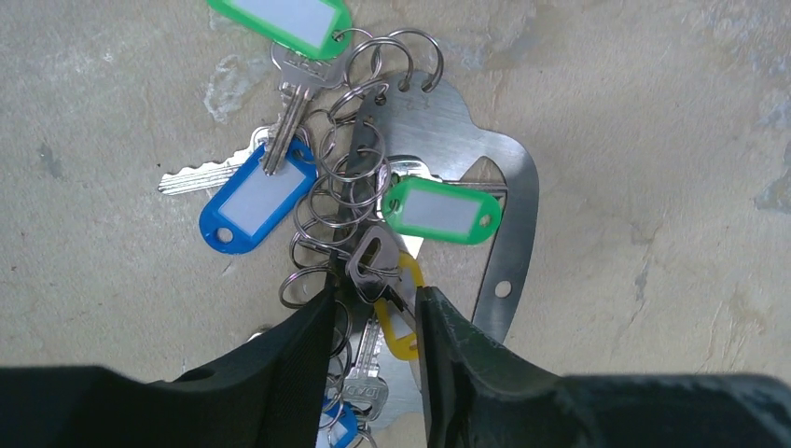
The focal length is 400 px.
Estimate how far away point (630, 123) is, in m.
0.165
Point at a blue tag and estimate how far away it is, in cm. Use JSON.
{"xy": [256, 198], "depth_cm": 14.1}
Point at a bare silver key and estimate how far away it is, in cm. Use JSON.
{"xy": [312, 75], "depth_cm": 13.7}
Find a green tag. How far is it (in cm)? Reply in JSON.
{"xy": [435, 210], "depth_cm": 15.3}
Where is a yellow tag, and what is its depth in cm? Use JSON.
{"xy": [399, 335], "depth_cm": 16.3}
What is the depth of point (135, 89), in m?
0.128
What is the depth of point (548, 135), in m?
0.159
